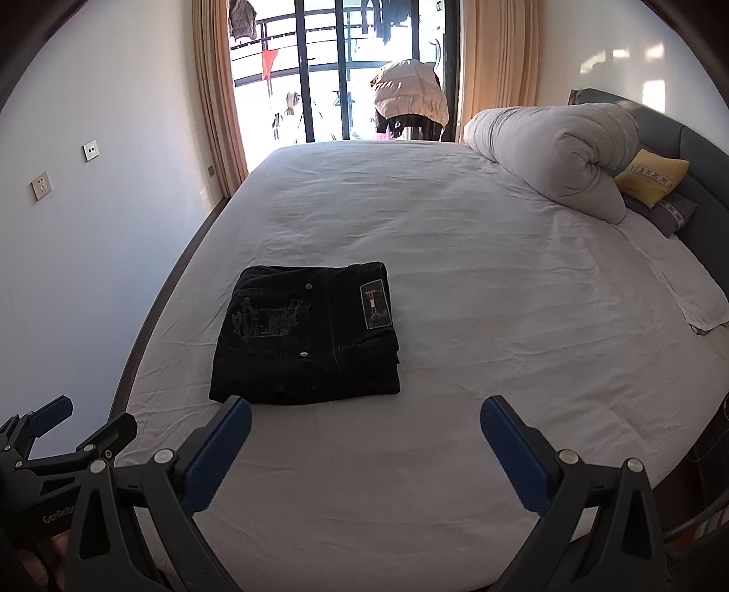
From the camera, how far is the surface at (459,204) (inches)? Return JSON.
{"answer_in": 27.1}
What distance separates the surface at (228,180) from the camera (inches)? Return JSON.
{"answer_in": 78.4}
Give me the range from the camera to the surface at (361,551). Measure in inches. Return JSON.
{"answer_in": 8.2}
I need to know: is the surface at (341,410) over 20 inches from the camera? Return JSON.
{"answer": false}
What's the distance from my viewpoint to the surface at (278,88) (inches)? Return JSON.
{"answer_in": 78.3}
